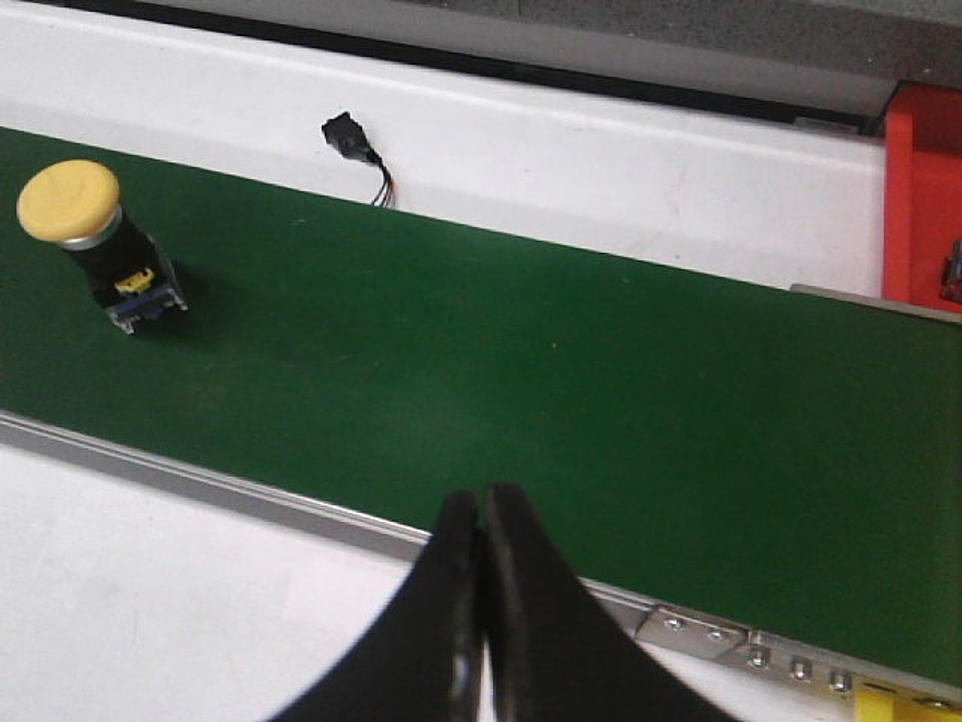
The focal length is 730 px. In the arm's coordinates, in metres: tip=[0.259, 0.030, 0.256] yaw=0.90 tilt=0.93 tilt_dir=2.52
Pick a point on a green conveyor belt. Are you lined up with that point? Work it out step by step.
Green conveyor belt: at (732, 450)
Spot straight below the gripper: (526, 694)
Gap right in the image ≈ 0.086 m
Gap up in the image ≈ 0.083 m
Image right, in the arm's axes = (cos(yaw), sin(yaw)) = (cos(0.90), sin(0.90)) = (0.622, 0.783)
Image up, in the arm's axes = (-sin(yaw), cos(yaw)) = (-0.783, 0.622)
Move = gap right * image right + gap up * image up = 0.086 * (0.622, 0.783) + 0.083 * (-0.783, 0.622) = (-0.011, 0.119) m
Target = tip + move = (0.259, 0.030) + (-0.011, 0.119) = (0.248, 0.149) m
Length of the move = sqrt((-0.011)^2 + 0.119^2) = 0.120 m
Lined up (within 0.02 m)? 0.120 >= 0.02, so no
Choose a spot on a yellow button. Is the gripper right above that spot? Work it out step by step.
Yellow button: at (68, 202)
Spot straight below the gripper: (526, 694)
Gap right in the image ≈ -0.154 m
Gap up in the image ≈ 0.156 m
Image right, in the arm's axes = (cos(yaw), sin(yaw)) = (cos(0.90), sin(0.90)) = (0.622, 0.783)
Image up, in the arm's axes = (-sin(yaw), cos(yaw)) = (-0.783, 0.622)
Move = gap right * image right + gap up * image up = -0.154 * (0.622, 0.783) + 0.156 * (-0.783, 0.622) = (-0.218, -0.024) m
Target = tip + move = (0.259, 0.030) + (-0.218, -0.024) = (0.041, 0.006) m
Length of the move = sqrt((-0.218)^2 + (-0.024)^2) = 0.219 m
Lined up (within 0.02 m)? 0.219 >= 0.02, so no
